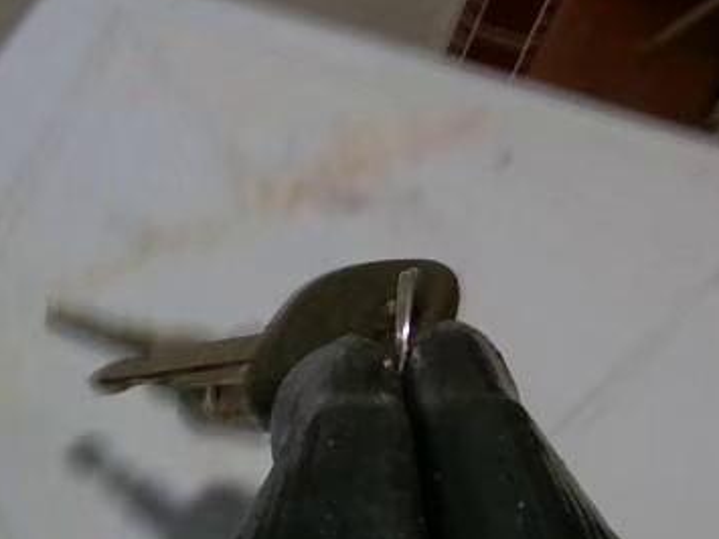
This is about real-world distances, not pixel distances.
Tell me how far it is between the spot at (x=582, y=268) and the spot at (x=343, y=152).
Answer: It's about 8.8 centimetres.
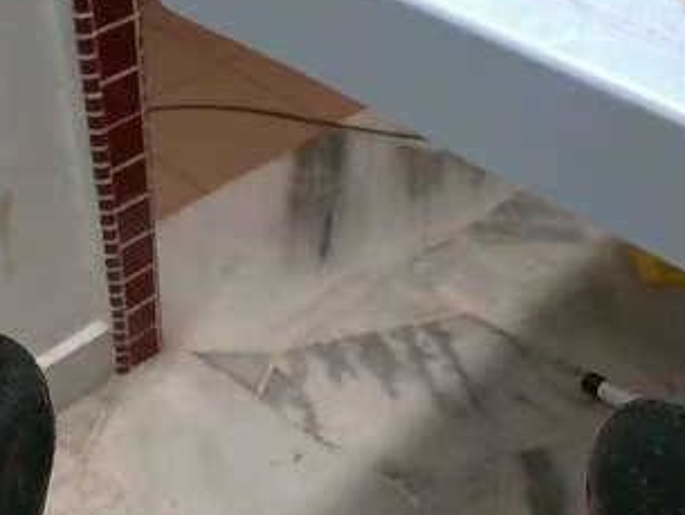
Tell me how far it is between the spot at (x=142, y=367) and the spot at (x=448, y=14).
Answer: It's about 85.9 centimetres.
